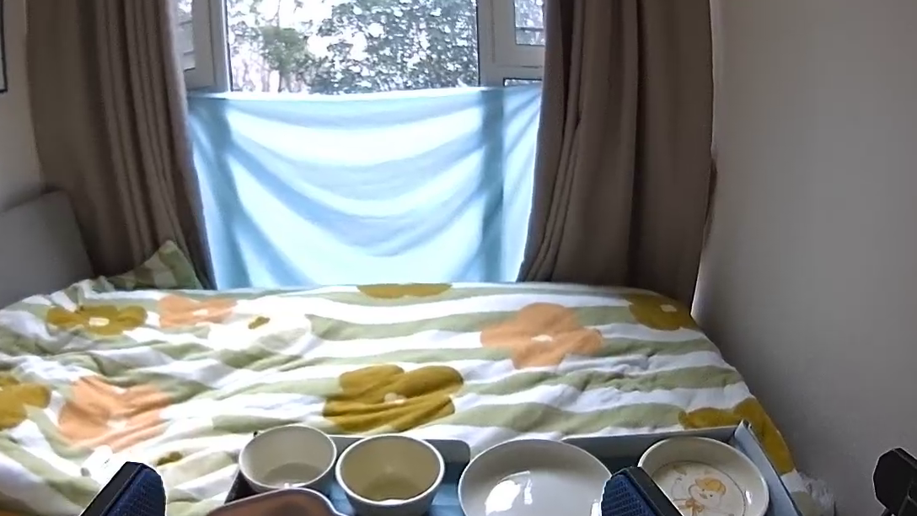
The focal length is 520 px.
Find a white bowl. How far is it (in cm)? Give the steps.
Position in the image: (287, 459)
Edge pixels: (238, 463), (336, 451)
Apparent span = sqrt((336 - 238)^2 + (463 - 451)^2) = 99 px
Real span ≈ 11.6 cm
Depth = focal length * real span / apparent span = 520 * 11.6 / 99 = 60.9 cm
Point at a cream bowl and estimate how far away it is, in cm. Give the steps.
Position in the image: (391, 475)
Edge pixels: (339, 481), (442, 481)
Apparent span = 442 - 339 = 103 px
Real span ≈ 11.2 cm
Depth = focal length * real span / apparent span = 520 * 11.2 / 103 = 56.5 cm
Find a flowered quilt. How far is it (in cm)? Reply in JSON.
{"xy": [319, 370], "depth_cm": 116.5}
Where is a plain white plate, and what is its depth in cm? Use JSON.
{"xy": [534, 497], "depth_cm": 55.4}
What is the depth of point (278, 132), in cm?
163.8
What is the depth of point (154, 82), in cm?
144.9
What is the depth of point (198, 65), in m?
1.558
